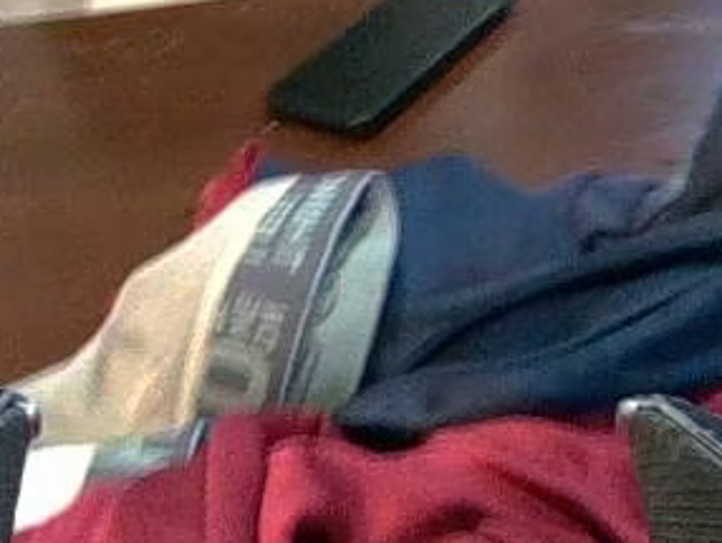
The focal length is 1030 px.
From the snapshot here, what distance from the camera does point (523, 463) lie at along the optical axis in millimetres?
215

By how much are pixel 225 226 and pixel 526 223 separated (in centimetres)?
8.8

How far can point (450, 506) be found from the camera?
0.681 feet

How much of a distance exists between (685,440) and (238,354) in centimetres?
17.1

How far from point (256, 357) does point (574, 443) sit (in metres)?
0.08

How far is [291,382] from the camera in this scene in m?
0.26

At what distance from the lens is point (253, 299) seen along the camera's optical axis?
0.884 feet

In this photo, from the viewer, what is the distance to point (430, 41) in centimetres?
61.6

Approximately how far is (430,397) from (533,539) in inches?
2.02

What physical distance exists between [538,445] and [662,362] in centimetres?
3.2

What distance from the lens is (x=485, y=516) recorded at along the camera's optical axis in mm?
208

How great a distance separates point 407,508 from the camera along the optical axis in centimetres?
20.6

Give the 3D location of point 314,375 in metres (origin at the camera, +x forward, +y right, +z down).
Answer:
(0.257, -0.012, 0.026)

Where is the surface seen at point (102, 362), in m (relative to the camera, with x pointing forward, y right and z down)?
(0.297, -0.077, 0.027)

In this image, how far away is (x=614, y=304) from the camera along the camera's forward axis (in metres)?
0.24

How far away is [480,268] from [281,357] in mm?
65

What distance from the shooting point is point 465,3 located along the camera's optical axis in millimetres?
644

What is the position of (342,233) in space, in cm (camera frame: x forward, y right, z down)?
(28.1, -0.6, -1.0)
